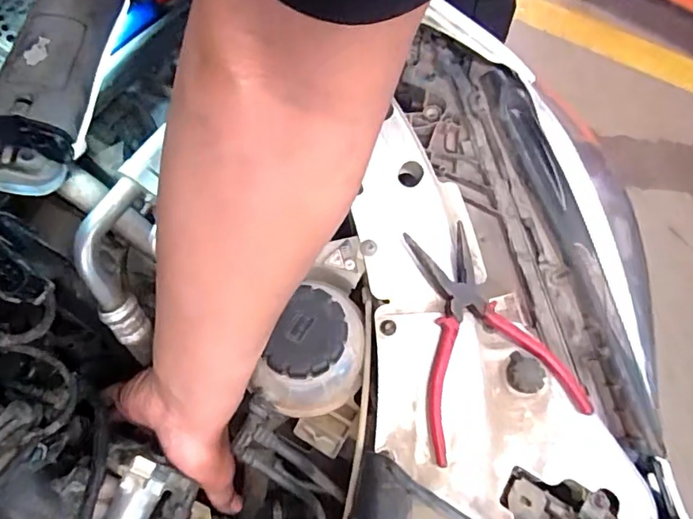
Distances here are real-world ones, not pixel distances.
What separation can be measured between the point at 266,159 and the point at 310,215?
36 mm

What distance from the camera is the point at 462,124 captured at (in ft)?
1.602

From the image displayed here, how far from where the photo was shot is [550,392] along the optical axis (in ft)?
1.330

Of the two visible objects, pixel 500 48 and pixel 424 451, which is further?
pixel 500 48

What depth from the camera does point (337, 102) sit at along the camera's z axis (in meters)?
0.230

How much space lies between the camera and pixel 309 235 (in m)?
0.266

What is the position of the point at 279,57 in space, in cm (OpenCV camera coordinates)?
(-2.8, -8.5, 21.5)

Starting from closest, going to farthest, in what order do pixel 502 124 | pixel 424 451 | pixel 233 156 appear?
pixel 233 156
pixel 424 451
pixel 502 124

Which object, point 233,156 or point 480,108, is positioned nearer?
point 233,156

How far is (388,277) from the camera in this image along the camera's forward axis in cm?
41.6

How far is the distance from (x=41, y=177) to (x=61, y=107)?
45 millimetres

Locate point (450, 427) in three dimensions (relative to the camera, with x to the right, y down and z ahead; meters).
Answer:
(0.073, 0.120, 0.375)

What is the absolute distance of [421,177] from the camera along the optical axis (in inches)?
17.68

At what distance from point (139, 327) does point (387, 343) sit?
7.53 inches

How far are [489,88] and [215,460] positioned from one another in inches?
15.56

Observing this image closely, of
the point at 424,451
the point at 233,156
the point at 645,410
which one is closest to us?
the point at 233,156

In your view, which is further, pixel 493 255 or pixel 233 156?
pixel 493 255

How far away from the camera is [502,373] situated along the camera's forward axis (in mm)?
403

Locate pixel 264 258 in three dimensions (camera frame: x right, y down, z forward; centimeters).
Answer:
(-4.3, -0.1, 26.4)

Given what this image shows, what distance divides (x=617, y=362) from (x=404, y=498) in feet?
0.732

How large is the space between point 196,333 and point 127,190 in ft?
0.419

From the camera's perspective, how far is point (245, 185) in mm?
247

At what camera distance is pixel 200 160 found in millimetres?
251
